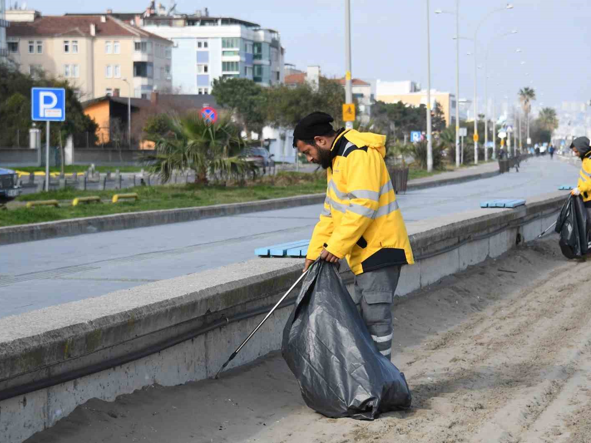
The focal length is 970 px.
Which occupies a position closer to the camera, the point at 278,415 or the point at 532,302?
the point at 278,415

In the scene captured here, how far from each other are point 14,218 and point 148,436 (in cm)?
1286

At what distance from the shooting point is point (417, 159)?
5334cm

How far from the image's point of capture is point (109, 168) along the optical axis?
57.8m

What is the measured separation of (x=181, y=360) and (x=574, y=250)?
9181 millimetres

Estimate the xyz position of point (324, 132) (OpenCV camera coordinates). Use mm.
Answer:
(168, -523, 5659)

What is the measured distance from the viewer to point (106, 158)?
213 feet

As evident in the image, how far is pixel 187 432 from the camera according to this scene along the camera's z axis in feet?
17.5

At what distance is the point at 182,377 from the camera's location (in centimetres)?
607

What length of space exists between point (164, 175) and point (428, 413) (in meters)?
21.1

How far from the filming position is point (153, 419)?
5399 mm

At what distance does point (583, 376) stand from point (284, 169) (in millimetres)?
46268

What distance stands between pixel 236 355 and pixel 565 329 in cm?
373

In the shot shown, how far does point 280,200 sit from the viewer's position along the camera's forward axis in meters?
24.0

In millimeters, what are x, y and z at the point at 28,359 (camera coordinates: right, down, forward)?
(-1272, 657, 4608)

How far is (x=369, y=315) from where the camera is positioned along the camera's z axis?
5.72 m

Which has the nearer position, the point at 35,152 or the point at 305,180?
the point at 305,180

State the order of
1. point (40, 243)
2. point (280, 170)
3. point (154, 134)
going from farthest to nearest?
point (280, 170) → point (154, 134) → point (40, 243)

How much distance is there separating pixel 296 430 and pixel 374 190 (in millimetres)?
1445

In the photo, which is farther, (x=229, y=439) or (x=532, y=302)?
(x=532, y=302)

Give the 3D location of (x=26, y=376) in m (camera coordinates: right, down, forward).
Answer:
(-1.31, 0.75, 4.70)

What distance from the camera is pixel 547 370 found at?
7.13 metres

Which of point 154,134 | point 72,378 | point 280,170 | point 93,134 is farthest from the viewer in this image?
point 93,134
